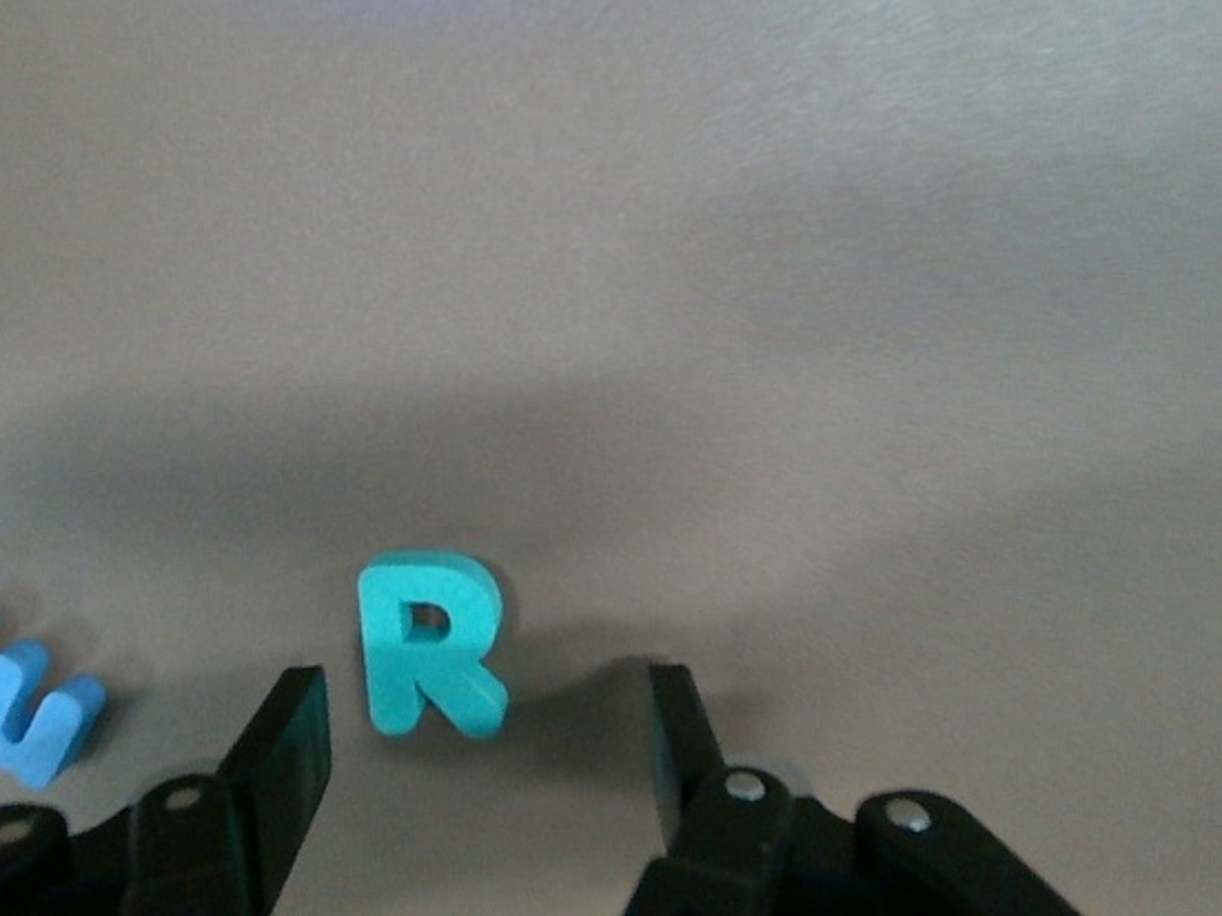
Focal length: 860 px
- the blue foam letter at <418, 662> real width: 24mm.
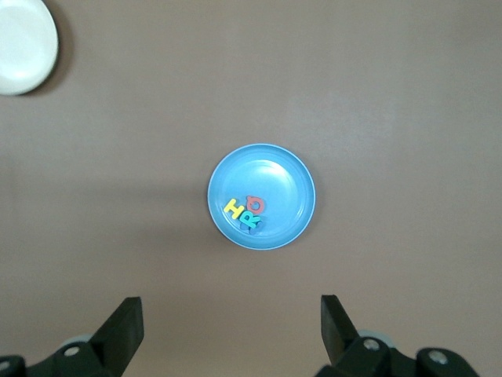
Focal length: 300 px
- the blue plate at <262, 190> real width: 197mm.
